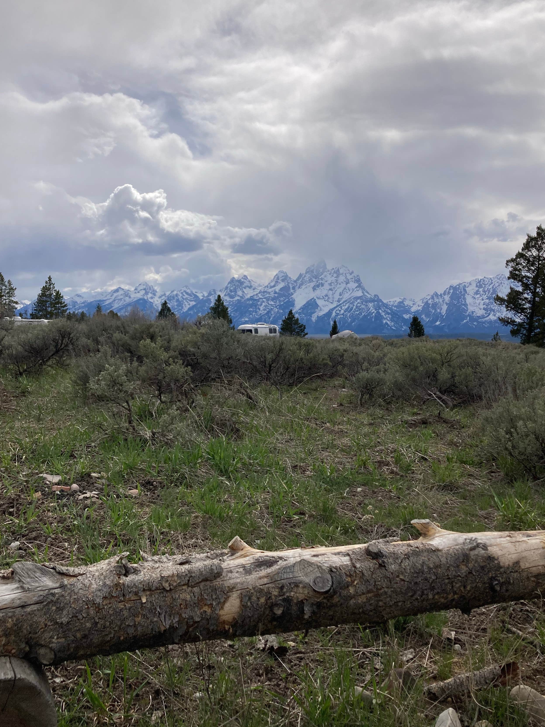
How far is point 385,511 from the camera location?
180 inches

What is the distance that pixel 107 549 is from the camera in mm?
3518

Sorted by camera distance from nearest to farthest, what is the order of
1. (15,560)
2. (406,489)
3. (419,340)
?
(15,560), (406,489), (419,340)

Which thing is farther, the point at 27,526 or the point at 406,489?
the point at 406,489

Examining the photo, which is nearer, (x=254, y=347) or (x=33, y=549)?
(x=33, y=549)

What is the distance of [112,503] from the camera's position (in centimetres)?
420

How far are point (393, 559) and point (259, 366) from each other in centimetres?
932

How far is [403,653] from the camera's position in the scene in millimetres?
2665

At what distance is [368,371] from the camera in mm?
10570

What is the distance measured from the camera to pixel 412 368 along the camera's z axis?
10.9 metres

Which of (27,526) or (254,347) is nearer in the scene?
(27,526)

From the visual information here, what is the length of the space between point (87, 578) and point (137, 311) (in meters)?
16.5

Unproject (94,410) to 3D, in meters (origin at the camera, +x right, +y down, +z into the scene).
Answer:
(-2.64, 0.71, 7.15)

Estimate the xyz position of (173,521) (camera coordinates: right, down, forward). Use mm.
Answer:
(-824, 1315, 3994)

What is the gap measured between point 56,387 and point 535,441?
7935 mm

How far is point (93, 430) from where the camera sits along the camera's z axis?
626cm

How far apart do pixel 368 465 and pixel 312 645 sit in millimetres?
3231

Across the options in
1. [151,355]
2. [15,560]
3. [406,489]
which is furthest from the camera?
[151,355]

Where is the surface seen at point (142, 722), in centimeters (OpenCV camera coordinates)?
(-57, 158, 211)

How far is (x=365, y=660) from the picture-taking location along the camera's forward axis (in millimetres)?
2589

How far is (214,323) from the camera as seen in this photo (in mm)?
10831

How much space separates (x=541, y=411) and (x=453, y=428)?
7.23ft

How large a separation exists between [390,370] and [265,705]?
881 centimetres
